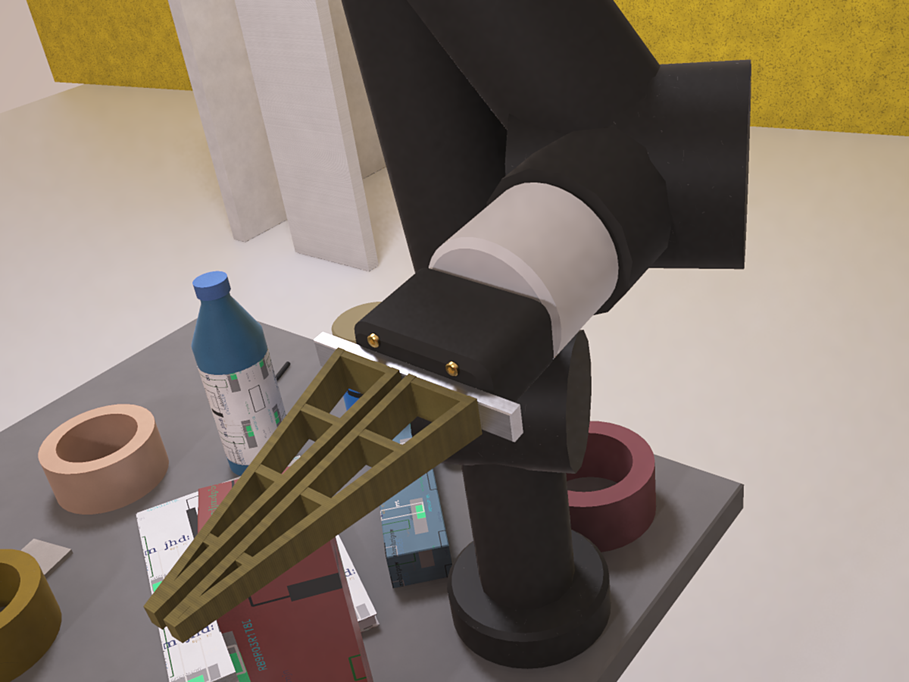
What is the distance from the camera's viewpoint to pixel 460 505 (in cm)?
81.1

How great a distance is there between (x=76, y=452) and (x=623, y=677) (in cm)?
88.5

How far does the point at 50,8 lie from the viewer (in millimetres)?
5057

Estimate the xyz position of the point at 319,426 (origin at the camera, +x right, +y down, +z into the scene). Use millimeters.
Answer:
(-44, 28, 310)

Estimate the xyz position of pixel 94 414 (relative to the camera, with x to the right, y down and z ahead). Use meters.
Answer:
(-0.353, 0.072, 0.925)

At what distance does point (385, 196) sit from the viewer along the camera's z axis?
3194 millimetres

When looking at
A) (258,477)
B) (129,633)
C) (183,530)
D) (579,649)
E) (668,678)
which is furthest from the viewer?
(668,678)

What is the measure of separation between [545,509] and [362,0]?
0.346 m

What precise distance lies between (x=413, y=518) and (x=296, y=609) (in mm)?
235

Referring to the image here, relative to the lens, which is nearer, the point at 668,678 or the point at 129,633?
the point at 129,633

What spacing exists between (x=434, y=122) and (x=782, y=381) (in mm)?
1720

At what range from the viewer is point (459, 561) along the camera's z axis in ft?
2.308

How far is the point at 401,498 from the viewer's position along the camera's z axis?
2.551 ft

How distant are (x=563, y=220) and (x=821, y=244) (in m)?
2.347

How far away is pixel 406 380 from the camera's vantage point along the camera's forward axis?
0.315 m

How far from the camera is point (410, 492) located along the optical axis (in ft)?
2.565

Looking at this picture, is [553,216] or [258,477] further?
[553,216]

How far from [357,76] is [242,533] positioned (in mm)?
3107

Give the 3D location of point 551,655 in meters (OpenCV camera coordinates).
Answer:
(0.066, 0.214, 0.644)

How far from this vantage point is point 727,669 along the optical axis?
139.8 cm

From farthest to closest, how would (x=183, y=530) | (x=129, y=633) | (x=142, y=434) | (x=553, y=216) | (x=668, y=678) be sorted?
1. (x=668, y=678)
2. (x=142, y=434)
3. (x=183, y=530)
4. (x=129, y=633)
5. (x=553, y=216)

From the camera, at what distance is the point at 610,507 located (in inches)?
28.32

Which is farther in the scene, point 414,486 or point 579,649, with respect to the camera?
point 414,486
